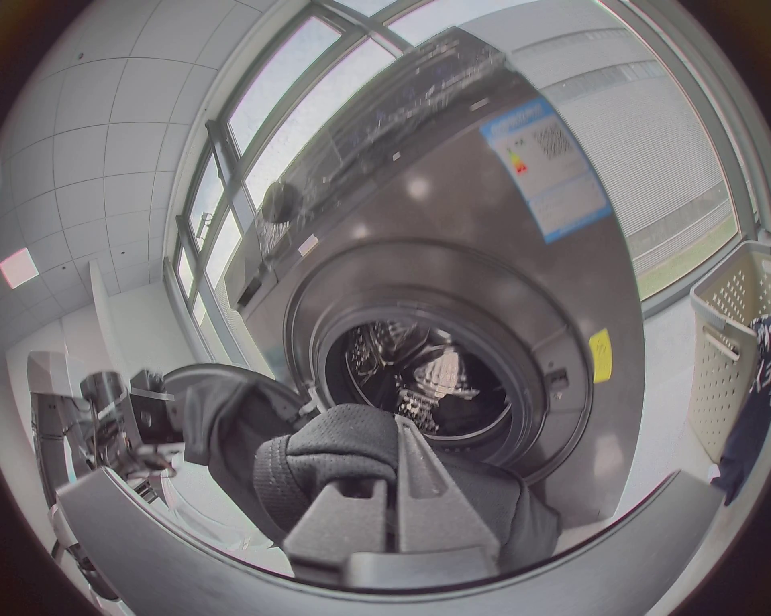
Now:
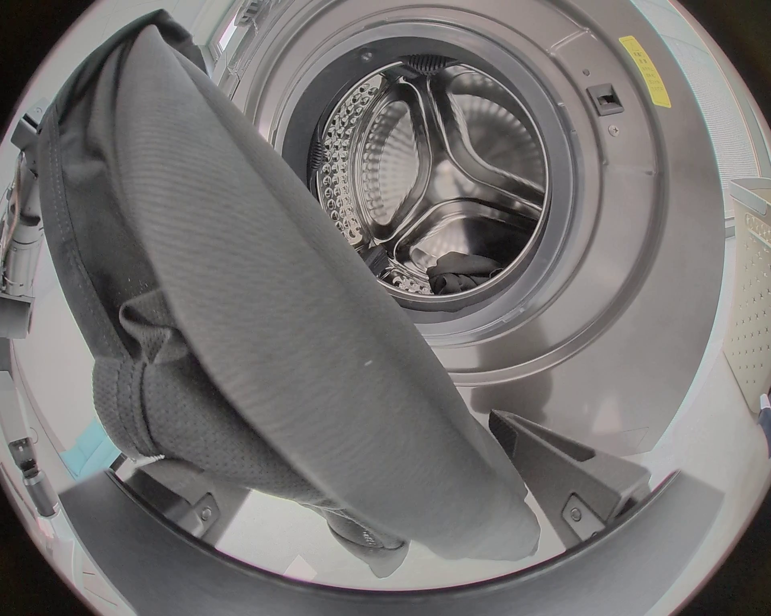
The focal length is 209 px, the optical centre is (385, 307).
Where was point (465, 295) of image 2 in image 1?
[460, 441]
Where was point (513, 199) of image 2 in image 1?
hidden
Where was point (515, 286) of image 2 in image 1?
[489, 458]
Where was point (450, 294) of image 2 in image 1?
[450, 438]
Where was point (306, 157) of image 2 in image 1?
[341, 347]
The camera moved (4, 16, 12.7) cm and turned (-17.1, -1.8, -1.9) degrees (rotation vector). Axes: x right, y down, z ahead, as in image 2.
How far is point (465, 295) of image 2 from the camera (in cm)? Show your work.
In image 1: (460, 441)
Lens distortion: too large to triangulate
Estimated depth ~ 25.8 cm
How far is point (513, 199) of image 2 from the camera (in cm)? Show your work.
In image 1: hidden, so can't triangulate
Estimated depth ~ 33.6 cm
